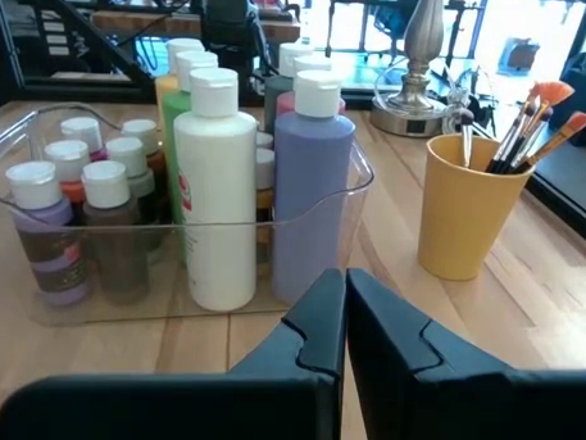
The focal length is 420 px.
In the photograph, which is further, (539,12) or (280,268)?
(539,12)

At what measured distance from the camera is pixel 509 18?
4232mm

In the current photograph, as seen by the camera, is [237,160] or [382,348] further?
[237,160]

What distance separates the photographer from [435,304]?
12.73 inches

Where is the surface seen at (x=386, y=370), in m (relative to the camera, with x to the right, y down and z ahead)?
(0.016, 0.026, 0.070)

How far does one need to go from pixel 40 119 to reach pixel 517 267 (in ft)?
1.403

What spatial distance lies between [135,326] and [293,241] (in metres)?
0.128

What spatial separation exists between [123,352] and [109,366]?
0.012 metres

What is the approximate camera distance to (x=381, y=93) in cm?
69.7

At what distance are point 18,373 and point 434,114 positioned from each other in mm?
587

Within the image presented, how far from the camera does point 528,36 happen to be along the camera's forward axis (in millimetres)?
4248

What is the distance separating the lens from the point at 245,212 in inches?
10.55

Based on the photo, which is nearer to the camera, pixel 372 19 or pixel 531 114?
pixel 531 114

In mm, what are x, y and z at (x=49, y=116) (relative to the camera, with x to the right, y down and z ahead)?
(-201, -86, 351)

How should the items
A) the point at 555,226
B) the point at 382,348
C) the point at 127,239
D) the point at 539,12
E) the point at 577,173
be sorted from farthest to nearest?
the point at 539,12, the point at 577,173, the point at 555,226, the point at 127,239, the point at 382,348

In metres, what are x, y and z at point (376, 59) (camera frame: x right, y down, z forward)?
(0.930, -1.776, 4.534)

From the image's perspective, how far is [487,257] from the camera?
0.378 metres

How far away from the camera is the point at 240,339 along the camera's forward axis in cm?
28.9

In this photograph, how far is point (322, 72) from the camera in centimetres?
24.5

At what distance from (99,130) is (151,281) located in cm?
14.1

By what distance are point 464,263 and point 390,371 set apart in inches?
11.54

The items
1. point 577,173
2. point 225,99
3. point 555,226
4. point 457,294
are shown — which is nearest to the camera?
point 225,99

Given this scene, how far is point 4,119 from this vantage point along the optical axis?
24.34 inches
